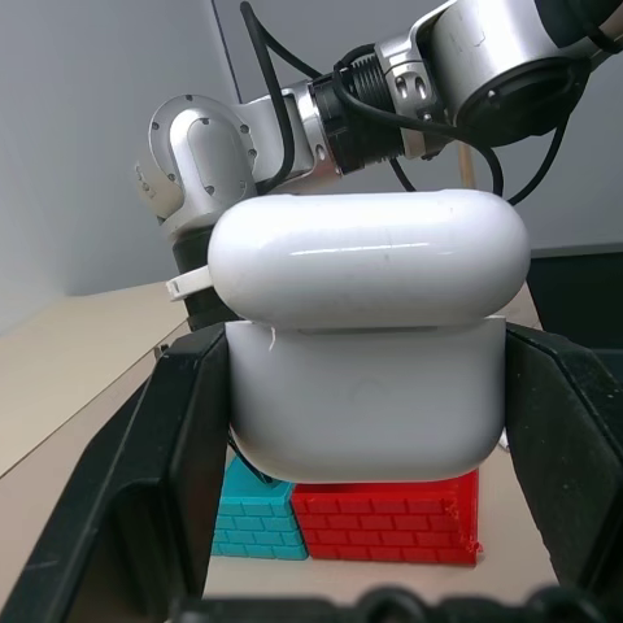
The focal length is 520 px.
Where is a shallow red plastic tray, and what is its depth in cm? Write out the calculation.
Position in the image: (418, 522)
Edges: (300, 526), (476, 517)
Apparent size = √((476 - 300)² + (526 - 517)²) = 176 px
True size ≈ 6.8 cm
Distance = focal length · true size / apparent size = 520 · 6.8 / 176 = 20.1 cm
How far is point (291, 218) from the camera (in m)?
0.08
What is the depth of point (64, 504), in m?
0.06
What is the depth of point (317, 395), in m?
0.09
